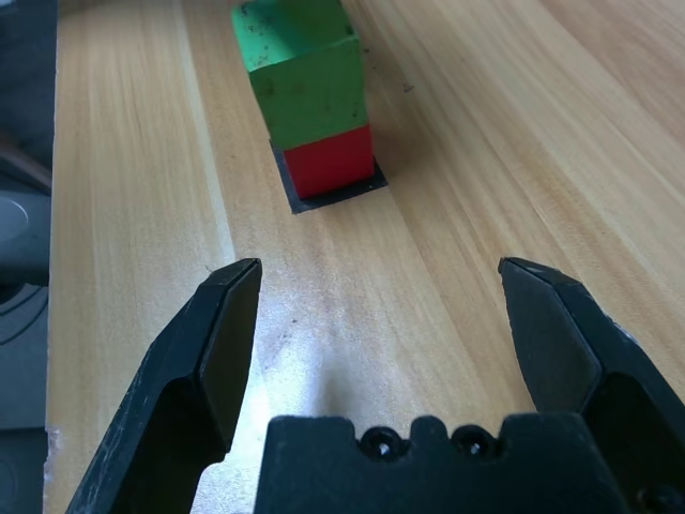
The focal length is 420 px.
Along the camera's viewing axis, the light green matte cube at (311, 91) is 148mm out.
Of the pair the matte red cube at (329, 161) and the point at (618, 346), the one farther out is the matte red cube at (329, 161).
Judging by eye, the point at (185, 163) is 225mm from the camera.
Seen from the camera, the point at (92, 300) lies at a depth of 194mm.
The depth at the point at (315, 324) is 173mm.
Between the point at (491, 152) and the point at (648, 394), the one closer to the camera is the point at (648, 394).
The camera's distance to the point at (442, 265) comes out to 178mm.
